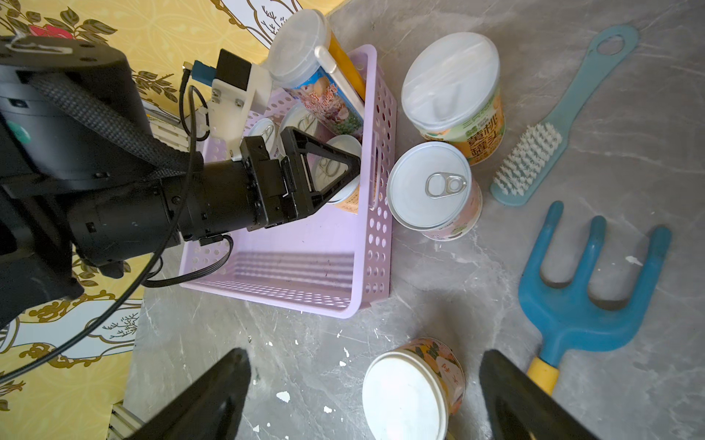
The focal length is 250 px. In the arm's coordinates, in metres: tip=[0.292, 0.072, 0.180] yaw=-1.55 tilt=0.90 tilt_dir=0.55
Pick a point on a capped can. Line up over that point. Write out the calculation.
Capped can: pixel (404, 392)
Where the gripper would land: (459, 324)
Gap right in the picture ≈ -0.027 m
Gap up in the picture ≈ -0.039 m
Picture right, in the arm's axes = (cos(yaw), sin(yaw)) = (cos(-1.55), sin(-1.55)) = (0.021, -1.000)
Picture up, in the arm's axes = (-sin(yaw), cos(yaw)) = (1.000, 0.021)
Move = gap right · picture right + gap up · picture up = -0.027 · (0.021, -1.000) + (-0.039) · (1.000, 0.021) = (-0.040, 0.026) m
Goal = tip + move = (0.292, 0.072) + (-0.040, 0.026) = (0.252, 0.098) m
Distance to move = √((-0.040)² + 0.026²) = 0.048 m
Lined up already (within 0.02 m)? 0.048 ≥ 0.02, so no
